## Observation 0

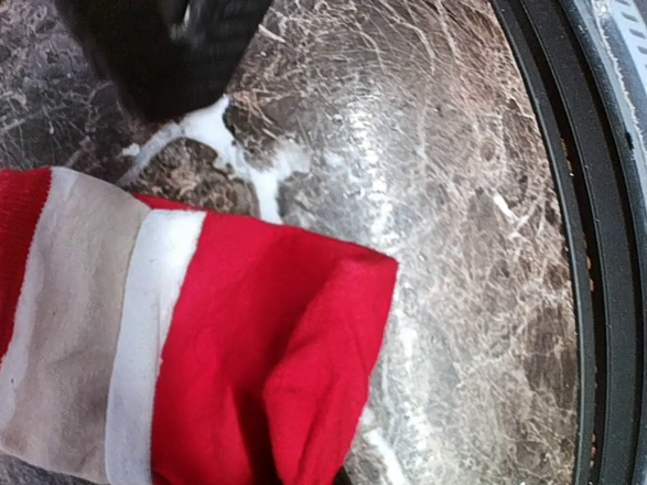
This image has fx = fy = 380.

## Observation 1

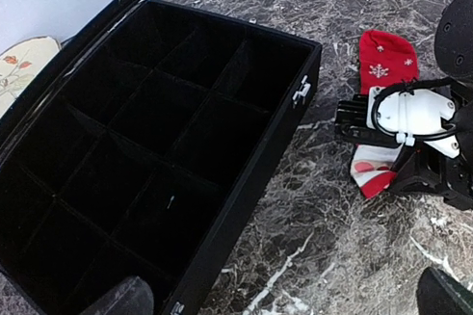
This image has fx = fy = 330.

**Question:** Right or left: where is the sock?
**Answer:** right

